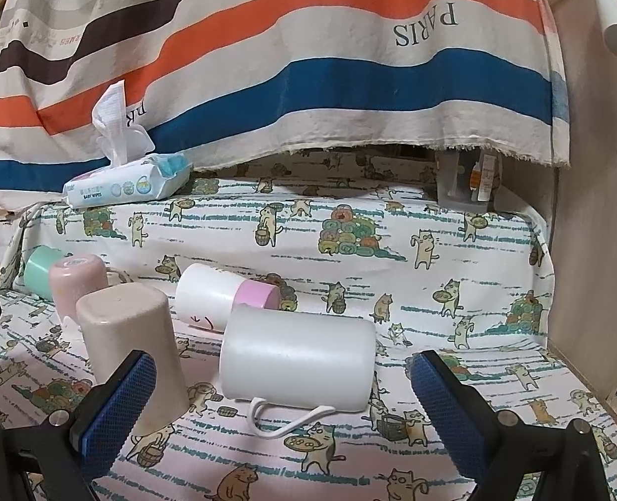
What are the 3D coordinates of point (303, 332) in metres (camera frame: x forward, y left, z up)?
(0.216, 0.003, -0.059)

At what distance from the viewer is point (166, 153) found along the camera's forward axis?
1.516 ft

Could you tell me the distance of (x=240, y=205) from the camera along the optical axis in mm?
384

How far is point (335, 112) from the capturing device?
0.326 metres

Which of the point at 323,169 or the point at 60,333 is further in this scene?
the point at 323,169

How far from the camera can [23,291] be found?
1.360ft

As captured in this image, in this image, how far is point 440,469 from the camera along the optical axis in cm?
16.1

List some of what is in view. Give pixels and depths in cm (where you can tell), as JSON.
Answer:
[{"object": "white mug", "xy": [297, 363], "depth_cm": 20.3}, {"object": "wooden panel", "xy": [604, 246]}, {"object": "beige cup", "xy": [132, 321], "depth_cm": 16.8}]

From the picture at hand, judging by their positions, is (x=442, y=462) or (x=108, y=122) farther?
(x=108, y=122)

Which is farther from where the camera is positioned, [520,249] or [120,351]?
[520,249]

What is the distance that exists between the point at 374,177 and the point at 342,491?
457mm

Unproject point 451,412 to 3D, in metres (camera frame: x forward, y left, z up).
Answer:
(0.075, -0.044, -0.047)

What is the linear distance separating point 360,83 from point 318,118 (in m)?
0.073

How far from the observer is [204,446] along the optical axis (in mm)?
180

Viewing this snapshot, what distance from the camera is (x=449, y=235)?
36.1cm

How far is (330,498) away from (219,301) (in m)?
0.230

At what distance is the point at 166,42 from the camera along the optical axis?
1.224ft

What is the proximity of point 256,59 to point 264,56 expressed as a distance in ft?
0.043
